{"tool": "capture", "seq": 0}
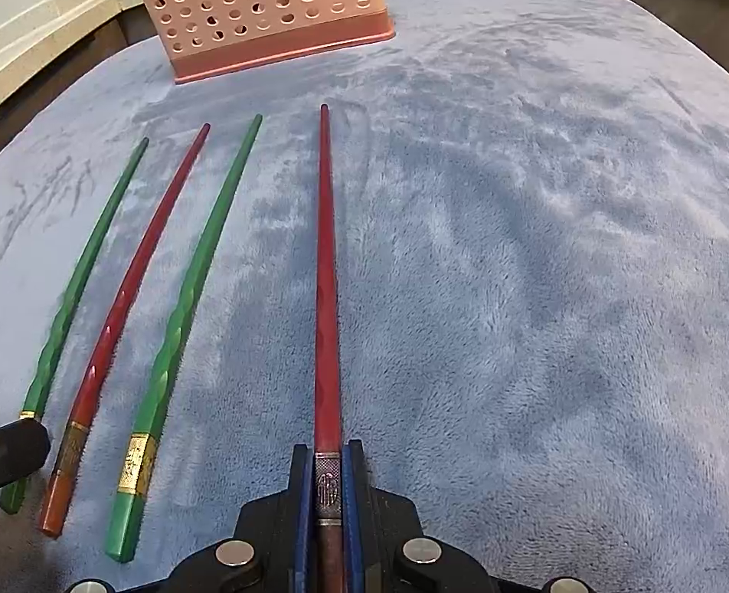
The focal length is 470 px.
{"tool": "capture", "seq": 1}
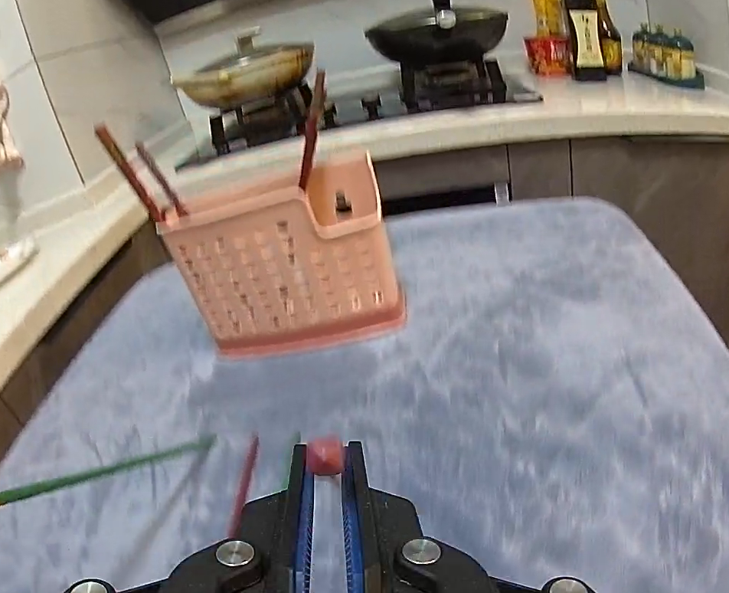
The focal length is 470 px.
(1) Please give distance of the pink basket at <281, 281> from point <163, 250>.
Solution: 62.4 cm
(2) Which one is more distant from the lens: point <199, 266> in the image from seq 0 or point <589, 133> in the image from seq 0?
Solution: Point <589, 133> in the image from seq 0
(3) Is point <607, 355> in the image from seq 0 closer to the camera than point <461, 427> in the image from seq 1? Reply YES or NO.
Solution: YES
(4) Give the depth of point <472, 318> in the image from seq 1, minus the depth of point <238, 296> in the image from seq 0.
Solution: 24.0 cm
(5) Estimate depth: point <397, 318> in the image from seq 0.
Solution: 14.9 cm
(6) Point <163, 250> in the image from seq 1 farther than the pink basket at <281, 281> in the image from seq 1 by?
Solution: 51.6 cm
